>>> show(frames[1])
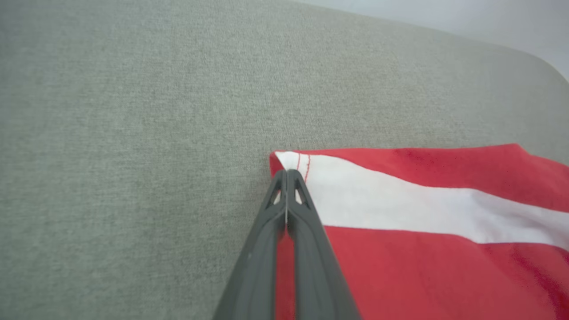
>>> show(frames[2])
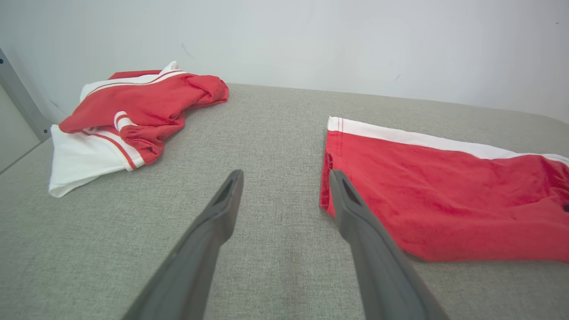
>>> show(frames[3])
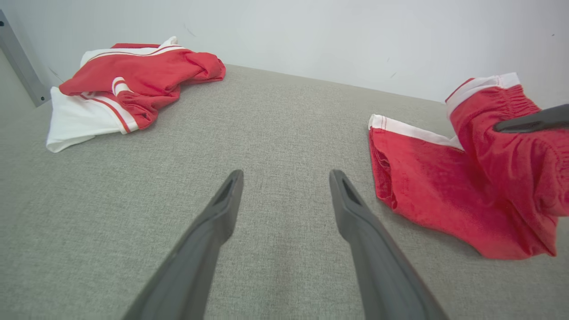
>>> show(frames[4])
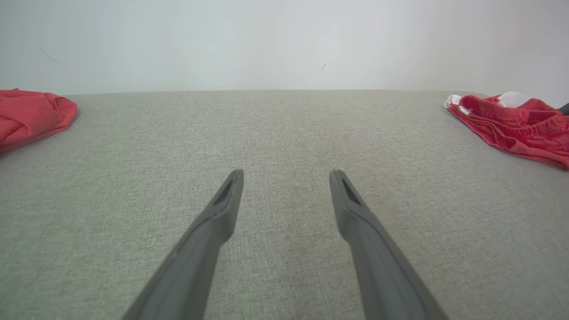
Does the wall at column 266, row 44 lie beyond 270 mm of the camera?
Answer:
Yes.
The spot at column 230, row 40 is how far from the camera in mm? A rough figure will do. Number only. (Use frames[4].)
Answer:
456
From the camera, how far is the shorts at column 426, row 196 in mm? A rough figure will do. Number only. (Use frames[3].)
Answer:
210
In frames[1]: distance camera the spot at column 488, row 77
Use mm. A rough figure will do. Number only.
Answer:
238
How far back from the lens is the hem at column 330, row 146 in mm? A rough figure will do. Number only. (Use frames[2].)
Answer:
247
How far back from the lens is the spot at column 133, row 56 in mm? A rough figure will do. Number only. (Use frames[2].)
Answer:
560
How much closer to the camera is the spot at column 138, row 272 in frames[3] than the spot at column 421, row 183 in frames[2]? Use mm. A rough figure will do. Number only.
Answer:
64
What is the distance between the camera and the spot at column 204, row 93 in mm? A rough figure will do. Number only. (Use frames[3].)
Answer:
309
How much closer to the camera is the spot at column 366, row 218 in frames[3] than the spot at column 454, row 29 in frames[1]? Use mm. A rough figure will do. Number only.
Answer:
376
